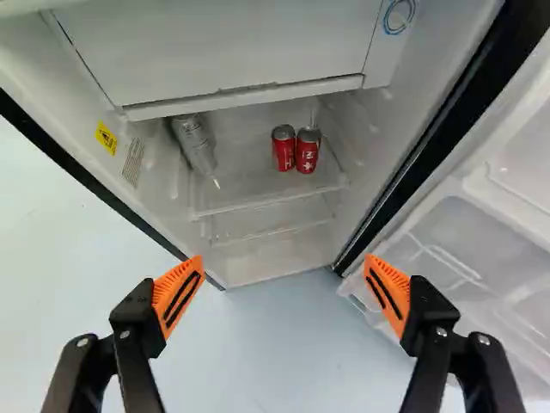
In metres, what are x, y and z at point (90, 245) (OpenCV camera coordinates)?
(-0.824, 0.133, 0.866)

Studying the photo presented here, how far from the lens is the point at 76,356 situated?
9.1cm

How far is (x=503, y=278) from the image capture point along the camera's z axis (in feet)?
0.83

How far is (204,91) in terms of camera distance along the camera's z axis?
0.844 feet

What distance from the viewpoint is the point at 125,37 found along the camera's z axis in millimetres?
195

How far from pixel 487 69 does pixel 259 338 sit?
0.80 meters

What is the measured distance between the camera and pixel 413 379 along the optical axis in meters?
0.09

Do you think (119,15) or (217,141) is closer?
(119,15)

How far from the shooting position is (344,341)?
68.4 cm

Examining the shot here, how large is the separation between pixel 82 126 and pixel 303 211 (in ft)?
1.70

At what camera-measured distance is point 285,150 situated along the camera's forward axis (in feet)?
1.56

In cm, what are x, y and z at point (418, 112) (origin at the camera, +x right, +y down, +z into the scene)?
(18.4, -14.0, 27.7)

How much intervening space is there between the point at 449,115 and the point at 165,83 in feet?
1.14

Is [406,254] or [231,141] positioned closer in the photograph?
[406,254]

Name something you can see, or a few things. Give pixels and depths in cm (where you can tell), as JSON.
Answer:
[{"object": "clear shelf", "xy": [268, 200]}, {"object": "white freezer box", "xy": [219, 47], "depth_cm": 22.3}]

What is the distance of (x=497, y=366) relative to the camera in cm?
8.7

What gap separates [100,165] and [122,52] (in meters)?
0.12

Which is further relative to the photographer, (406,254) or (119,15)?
(406,254)
